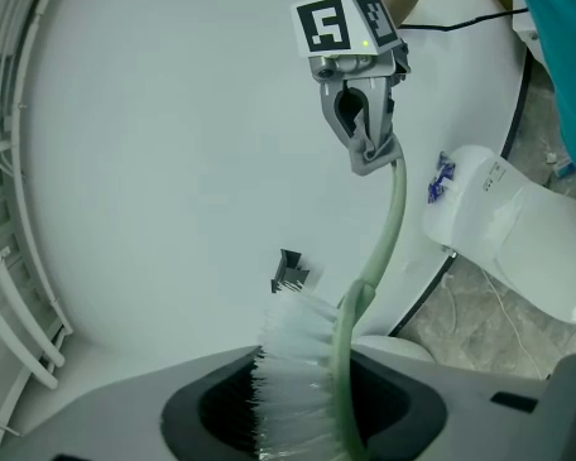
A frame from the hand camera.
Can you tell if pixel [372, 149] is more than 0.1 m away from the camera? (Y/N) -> Y
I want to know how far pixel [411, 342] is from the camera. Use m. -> 0.949 m
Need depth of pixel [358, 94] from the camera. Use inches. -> 7.8 in
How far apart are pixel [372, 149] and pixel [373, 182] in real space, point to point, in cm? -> 60.1 cm
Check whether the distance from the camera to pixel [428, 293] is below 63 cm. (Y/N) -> N
